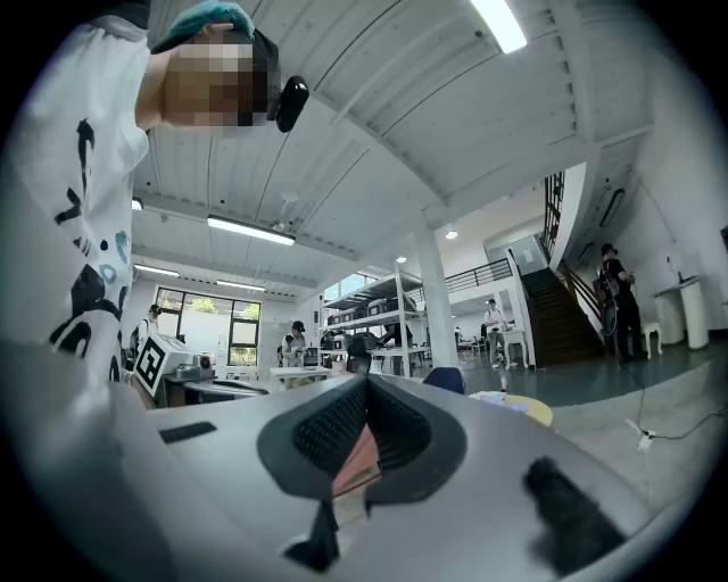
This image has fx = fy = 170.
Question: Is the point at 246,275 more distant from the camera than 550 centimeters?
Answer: No.

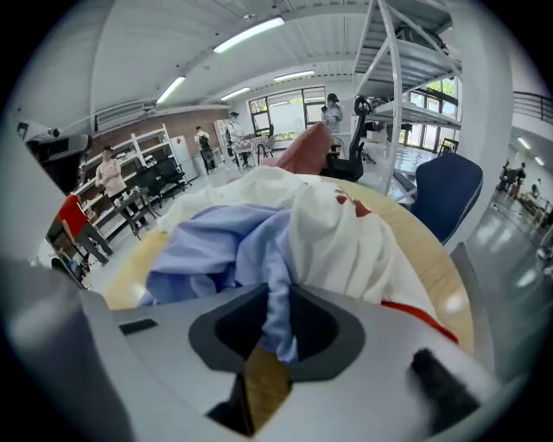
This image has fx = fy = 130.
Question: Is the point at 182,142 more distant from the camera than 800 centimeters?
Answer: No.

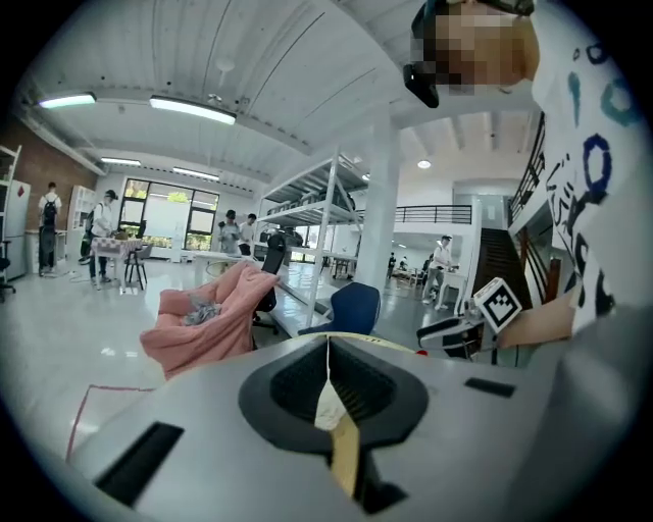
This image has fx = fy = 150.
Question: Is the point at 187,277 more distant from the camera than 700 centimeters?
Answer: No.

